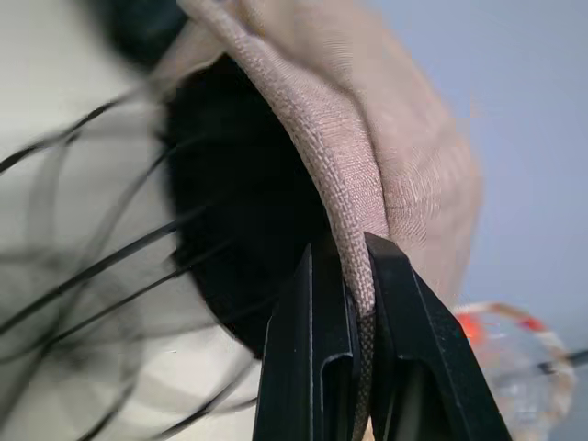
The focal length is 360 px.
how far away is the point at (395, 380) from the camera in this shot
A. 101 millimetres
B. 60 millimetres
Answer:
B.
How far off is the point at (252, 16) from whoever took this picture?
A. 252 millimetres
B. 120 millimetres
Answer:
B.
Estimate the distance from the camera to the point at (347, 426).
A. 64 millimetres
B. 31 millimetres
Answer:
A.
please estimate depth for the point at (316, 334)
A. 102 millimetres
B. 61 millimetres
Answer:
B.
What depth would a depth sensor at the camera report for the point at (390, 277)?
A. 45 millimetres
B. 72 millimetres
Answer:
B.
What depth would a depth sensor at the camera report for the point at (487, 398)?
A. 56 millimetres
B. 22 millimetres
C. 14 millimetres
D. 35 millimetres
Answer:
A.
